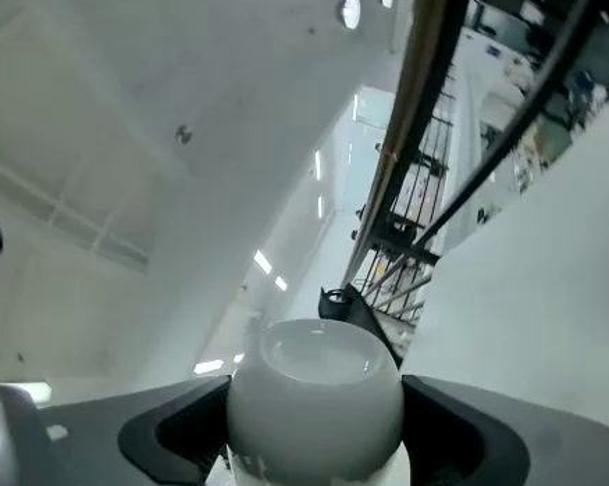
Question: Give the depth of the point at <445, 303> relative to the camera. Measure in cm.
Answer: I'd say 39.0 cm.

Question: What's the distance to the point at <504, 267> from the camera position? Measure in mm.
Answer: Around 252 mm.

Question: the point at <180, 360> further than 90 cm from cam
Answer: Yes.

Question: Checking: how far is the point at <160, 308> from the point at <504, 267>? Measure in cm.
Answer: My estimate is 292.4 cm.

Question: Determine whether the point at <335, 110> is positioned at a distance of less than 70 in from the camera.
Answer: No.

